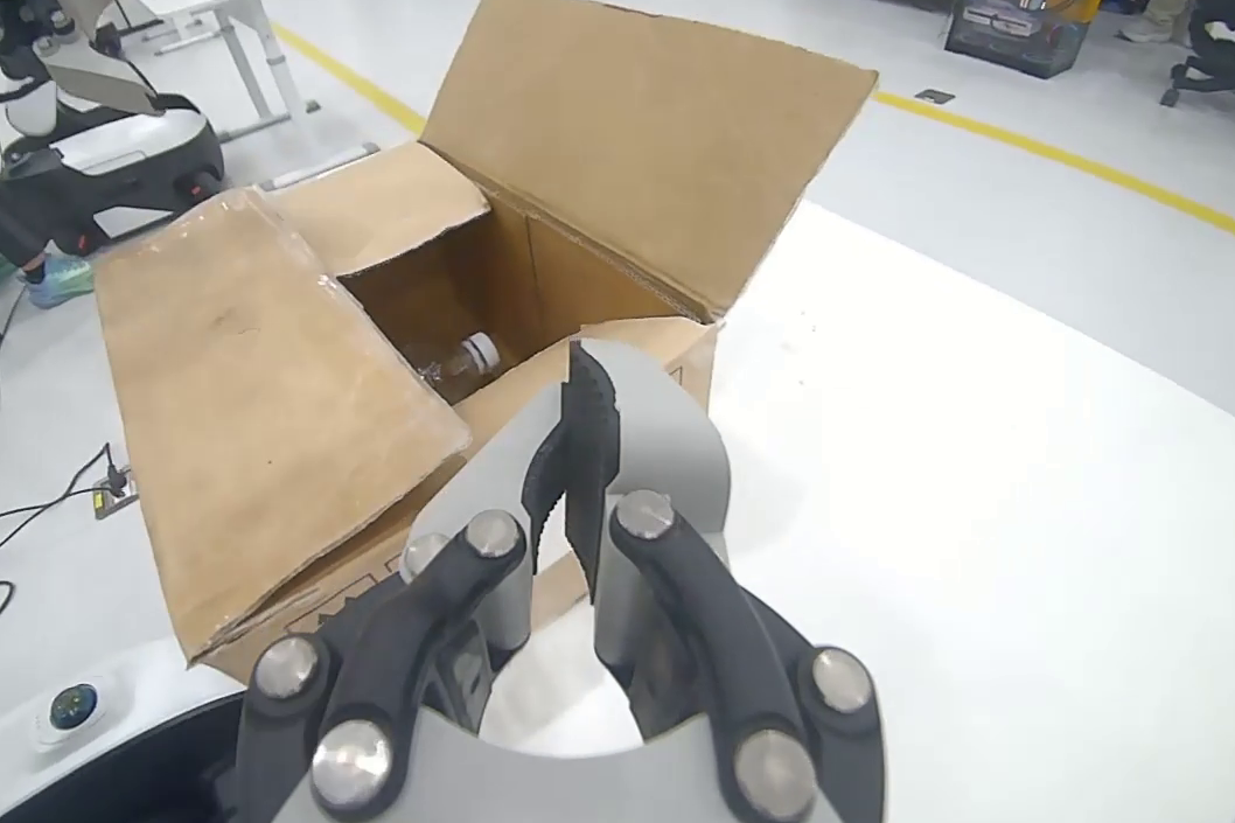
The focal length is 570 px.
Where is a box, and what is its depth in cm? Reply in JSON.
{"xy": [569, 190], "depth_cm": 33.9}
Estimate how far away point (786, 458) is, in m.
0.389
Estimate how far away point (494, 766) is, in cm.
6.0
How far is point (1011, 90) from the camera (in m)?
2.091
